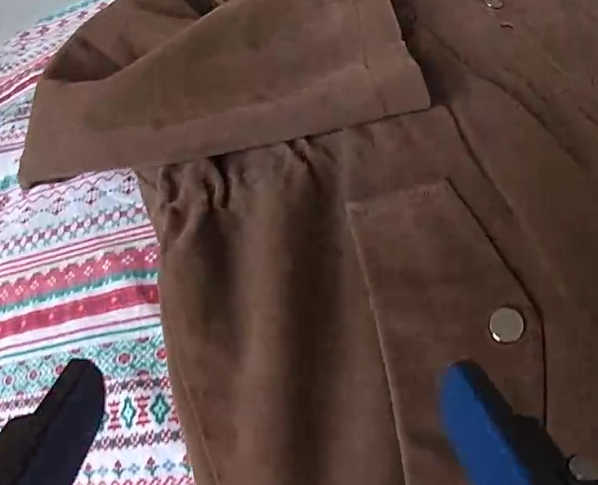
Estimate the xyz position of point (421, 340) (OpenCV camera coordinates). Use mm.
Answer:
(49, 38, 192)

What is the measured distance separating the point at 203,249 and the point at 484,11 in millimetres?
248

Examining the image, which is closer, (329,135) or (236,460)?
(236,460)

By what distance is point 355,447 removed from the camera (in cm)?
17.7

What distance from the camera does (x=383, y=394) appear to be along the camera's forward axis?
0.186 metres

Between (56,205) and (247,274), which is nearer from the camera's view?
(247,274)

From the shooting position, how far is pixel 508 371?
6.88 inches

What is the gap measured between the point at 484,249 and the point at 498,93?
107 millimetres

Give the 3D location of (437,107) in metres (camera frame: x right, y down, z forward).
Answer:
(0.078, -0.075, 0.266)

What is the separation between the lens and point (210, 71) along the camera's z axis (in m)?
0.281

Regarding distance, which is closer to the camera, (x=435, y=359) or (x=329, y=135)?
(x=435, y=359)

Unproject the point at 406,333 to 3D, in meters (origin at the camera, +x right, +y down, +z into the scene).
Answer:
(0.043, 0.036, 0.196)

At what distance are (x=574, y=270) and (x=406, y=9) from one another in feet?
0.736

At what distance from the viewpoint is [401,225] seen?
225 mm

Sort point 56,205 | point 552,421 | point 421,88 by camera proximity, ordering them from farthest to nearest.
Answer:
point 56,205
point 421,88
point 552,421

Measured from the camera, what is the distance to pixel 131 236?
299 millimetres

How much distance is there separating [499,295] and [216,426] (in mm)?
127

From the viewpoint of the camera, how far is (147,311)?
0.849ft

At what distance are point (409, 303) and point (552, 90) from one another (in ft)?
0.523

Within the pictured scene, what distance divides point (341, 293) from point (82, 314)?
6.05 inches

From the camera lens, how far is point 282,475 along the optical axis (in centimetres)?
17.7

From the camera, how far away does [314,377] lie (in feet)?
0.646

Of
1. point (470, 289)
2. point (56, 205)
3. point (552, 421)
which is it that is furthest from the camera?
point (56, 205)
